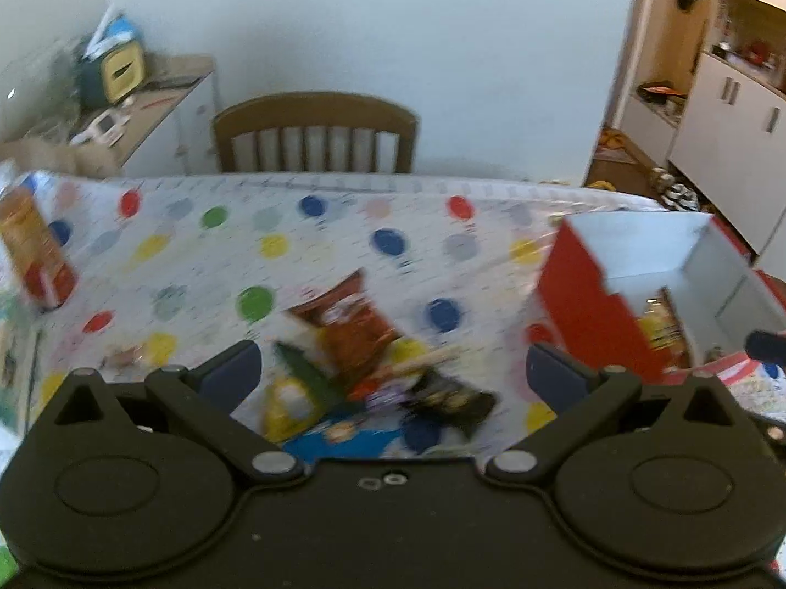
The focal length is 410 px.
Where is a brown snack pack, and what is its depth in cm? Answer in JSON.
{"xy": [357, 335], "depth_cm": 34.8}
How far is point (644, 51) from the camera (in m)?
2.271
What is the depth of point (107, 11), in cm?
74.7
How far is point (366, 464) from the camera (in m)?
0.060
